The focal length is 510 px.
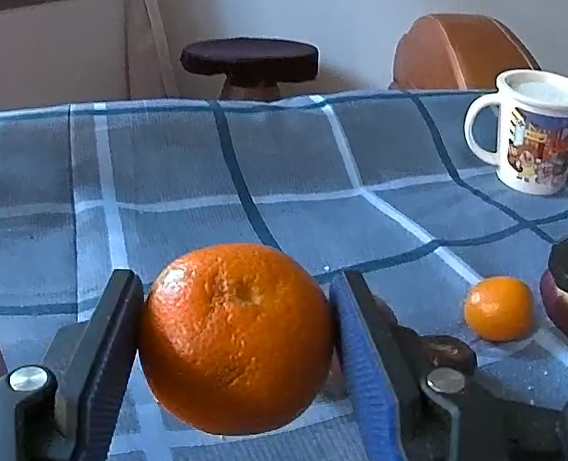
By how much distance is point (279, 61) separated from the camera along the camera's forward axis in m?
2.039

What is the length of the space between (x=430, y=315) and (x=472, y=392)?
0.211 meters

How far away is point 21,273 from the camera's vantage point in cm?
29.2

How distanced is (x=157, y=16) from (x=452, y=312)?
240.2cm

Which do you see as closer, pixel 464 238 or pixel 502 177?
pixel 464 238

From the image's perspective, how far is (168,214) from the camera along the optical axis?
361 millimetres

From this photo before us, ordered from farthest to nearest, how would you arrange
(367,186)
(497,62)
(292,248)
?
(497,62)
(367,186)
(292,248)

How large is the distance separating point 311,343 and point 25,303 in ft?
0.736

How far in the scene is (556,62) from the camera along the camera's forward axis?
2292 mm

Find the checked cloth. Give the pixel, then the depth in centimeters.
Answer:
(144, 184), 38.1 centimeters

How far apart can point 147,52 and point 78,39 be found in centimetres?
48.4

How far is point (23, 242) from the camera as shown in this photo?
1.041 ft

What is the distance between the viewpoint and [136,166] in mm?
388

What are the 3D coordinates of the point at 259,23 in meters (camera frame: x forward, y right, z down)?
(2.468, -0.117, -1.069)

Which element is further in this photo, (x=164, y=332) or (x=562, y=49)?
(x=562, y=49)

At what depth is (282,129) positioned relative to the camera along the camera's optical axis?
1.452 feet

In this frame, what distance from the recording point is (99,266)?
301 millimetres

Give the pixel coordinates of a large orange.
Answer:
(237, 338)

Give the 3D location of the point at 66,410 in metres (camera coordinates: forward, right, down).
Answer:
(0.073, -0.034, 0.030)
